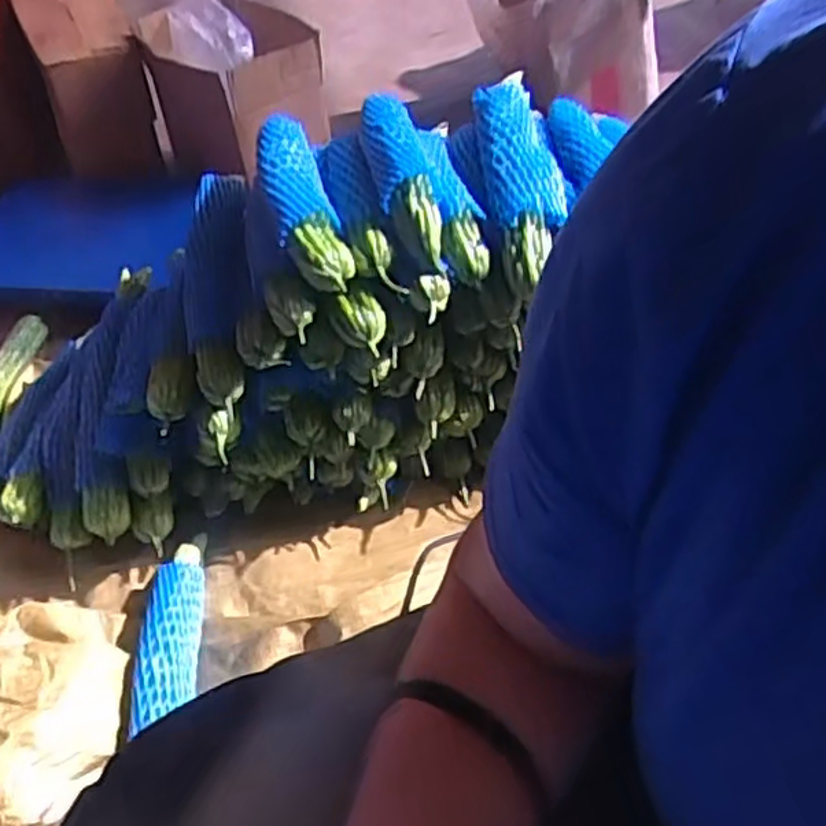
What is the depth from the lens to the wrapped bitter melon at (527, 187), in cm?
85.7
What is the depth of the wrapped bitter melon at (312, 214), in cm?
81.1
